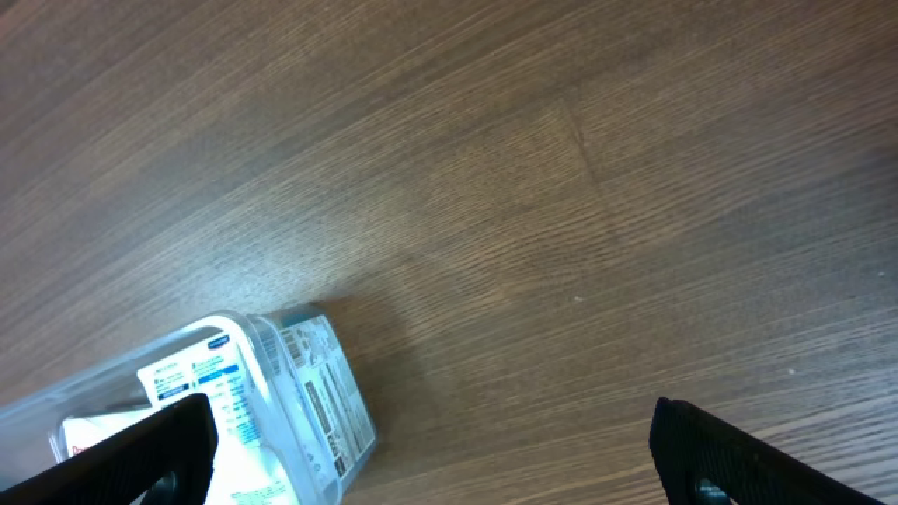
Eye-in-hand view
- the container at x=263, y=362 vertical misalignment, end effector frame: Down 8.0 cm
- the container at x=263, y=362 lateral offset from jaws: Left 9.5 cm
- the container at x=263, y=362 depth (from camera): 23.6 cm
